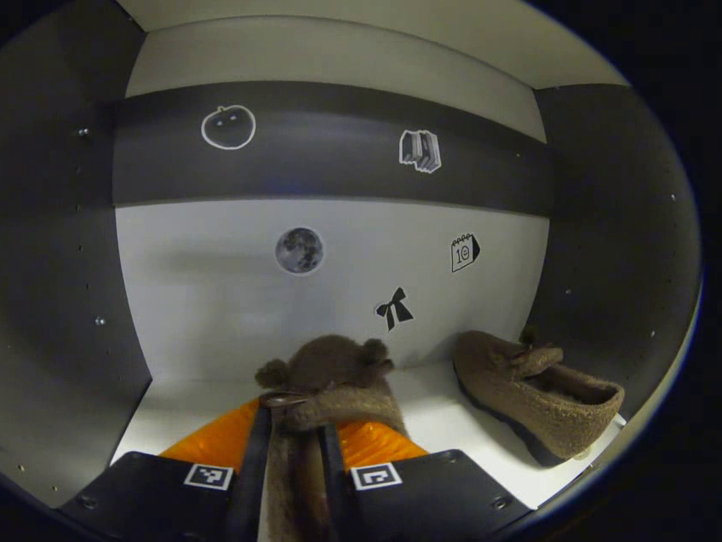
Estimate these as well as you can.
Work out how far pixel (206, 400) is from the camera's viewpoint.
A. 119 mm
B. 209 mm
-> B. 209 mm
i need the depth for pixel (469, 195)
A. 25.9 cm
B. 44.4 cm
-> A. 25.9 cm
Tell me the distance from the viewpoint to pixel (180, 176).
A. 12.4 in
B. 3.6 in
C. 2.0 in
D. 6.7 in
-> D. 6.7 in
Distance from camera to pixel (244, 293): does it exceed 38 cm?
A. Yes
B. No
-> B. No
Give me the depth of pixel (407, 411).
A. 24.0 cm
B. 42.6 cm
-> A. 24.0 cm
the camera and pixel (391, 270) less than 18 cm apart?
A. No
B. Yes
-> A. No
